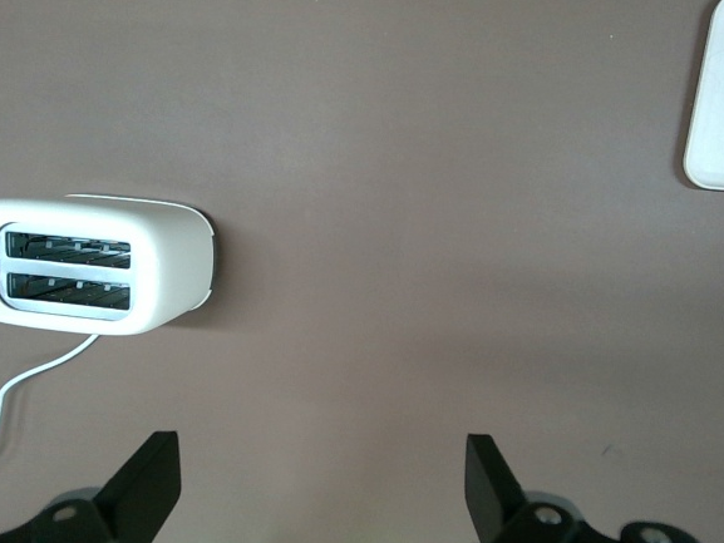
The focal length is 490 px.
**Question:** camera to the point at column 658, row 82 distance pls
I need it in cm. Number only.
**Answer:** 56.7

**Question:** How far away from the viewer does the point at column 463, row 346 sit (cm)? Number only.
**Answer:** 62.3

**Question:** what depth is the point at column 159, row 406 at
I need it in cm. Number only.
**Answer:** 65.5

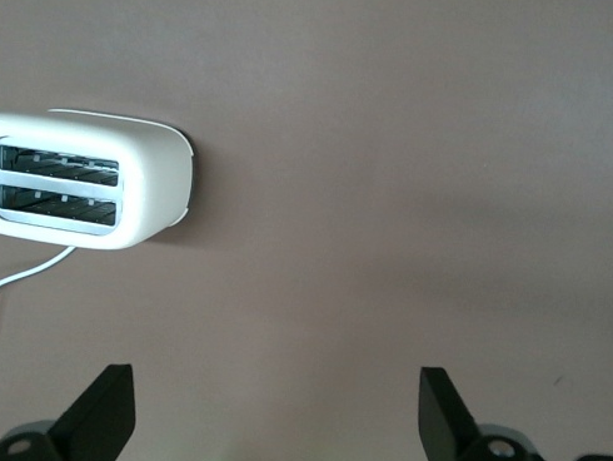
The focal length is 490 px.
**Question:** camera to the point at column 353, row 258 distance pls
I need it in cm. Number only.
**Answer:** 64.9

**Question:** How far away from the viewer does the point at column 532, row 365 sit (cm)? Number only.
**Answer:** 66.4

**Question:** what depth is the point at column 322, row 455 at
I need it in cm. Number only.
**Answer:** 72.0

